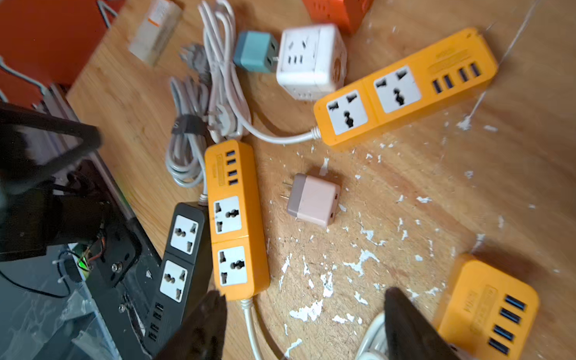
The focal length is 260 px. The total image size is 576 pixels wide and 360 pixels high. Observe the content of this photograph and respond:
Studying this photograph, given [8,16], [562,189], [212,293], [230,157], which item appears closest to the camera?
[212,293]

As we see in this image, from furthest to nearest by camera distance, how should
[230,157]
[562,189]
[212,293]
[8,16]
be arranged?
[8,16] → [230,157] → [562,189] → [212,293]

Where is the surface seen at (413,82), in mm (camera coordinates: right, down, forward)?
(114, -83, 225)

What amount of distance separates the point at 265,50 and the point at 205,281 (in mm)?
263

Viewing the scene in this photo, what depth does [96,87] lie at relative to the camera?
1.555 ft

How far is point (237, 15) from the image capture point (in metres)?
0.359

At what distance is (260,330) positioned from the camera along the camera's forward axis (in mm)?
299

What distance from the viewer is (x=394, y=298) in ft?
0.290

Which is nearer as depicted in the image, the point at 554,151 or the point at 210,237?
the point at 554,151

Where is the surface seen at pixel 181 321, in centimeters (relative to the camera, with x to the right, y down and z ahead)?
(-11.4, 14.1, 30.7)

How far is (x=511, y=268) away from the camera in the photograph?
0.210 metres

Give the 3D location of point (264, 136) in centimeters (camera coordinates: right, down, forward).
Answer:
(-2.6, -4.6, 29.5)

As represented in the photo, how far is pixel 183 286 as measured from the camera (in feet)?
1.009

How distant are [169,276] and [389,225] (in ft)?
0.838

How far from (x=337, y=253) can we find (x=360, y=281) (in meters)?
0.032

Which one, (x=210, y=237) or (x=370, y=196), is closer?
(x=370, y=196)

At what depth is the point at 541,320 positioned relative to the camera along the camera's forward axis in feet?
0.658

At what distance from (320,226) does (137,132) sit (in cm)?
32.8

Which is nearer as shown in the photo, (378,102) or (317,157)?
(378,102)

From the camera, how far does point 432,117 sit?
243 mm

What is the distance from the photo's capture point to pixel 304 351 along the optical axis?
0.276 m

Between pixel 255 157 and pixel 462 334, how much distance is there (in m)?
0.249

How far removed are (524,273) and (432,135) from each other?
126mm
